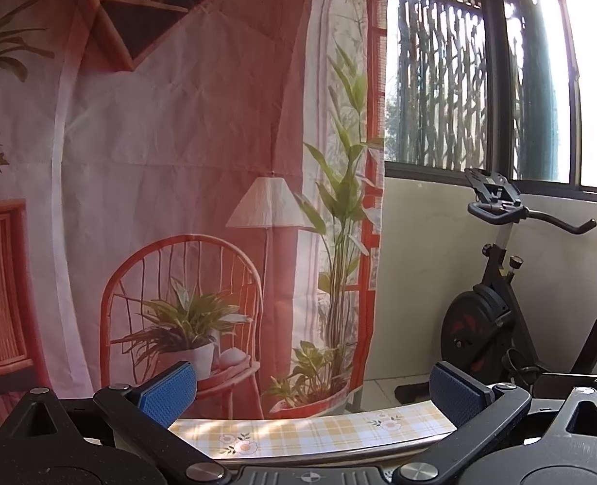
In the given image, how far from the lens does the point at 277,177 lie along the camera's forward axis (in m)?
0.862

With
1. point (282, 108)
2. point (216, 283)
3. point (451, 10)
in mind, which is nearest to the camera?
point (216, 283)

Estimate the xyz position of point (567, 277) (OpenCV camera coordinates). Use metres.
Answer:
(1.067, 0.113, 1.152)

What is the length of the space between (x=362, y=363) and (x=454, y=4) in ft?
6.312

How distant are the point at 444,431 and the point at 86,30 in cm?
98.7

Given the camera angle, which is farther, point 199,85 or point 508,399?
point 199,85

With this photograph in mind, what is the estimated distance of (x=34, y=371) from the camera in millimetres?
506

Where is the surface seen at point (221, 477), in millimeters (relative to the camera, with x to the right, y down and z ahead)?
(-15, 43, 56)

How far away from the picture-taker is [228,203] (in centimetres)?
77.5

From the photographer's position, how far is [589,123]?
44.12 inches

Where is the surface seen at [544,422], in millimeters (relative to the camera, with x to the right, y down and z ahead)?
(67, 47, 73)

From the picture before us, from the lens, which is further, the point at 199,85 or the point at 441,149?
the point at 441,149

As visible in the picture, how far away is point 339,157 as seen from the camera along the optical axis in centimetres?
100.9

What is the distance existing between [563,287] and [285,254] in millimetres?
1127

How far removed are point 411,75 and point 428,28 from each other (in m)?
0.317

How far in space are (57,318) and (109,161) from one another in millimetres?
298

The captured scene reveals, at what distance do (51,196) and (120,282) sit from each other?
21.3 centimetres

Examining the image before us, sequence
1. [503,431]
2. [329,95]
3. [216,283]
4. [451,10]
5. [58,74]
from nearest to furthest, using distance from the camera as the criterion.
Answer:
1. [503,431]
2. [58,74]
3. [216,283]
4. [329,95]
5. [451,10]

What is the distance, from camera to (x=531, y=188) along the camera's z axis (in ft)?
4.873

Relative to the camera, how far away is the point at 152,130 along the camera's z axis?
63.5cm

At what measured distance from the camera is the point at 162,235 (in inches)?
26.71

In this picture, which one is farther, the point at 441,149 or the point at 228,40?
the point at 441,149

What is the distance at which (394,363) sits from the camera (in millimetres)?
1644
